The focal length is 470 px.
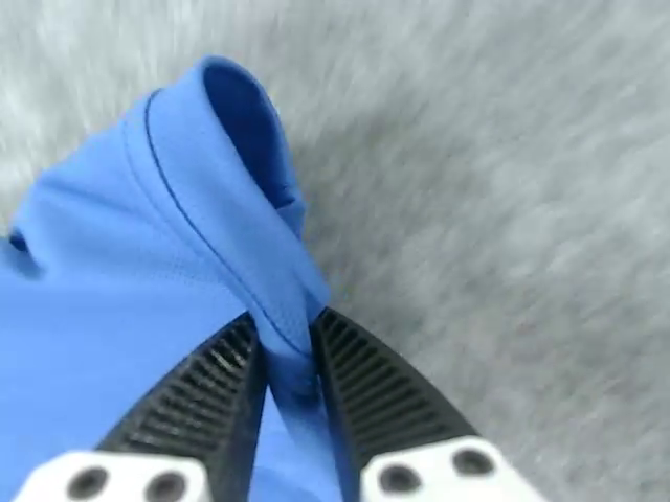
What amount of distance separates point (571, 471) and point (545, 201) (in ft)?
0.303

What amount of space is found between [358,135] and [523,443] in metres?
0.119

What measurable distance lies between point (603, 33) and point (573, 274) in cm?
7.2

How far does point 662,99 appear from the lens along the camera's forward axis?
0.138m

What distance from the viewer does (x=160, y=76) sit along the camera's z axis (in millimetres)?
166

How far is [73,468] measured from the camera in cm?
7.5

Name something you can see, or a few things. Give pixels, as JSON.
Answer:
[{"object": "blue shirt", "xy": [179, 220]}]

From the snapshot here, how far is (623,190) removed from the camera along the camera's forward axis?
14.4 cm

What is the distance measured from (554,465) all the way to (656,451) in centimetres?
3.3

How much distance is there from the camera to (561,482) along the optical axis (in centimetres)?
16.3

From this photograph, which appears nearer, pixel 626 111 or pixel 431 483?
pixel 431 483

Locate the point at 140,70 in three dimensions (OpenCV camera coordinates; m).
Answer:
(-0.066, -0.062, 0.167)

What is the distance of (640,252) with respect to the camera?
0.480 feet

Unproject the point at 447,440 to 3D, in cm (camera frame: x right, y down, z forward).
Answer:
(2.0, 3.4, 8.2)

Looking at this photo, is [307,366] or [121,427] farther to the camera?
[307,366]

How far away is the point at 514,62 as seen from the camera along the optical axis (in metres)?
0.143

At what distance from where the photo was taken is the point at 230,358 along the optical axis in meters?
0.106
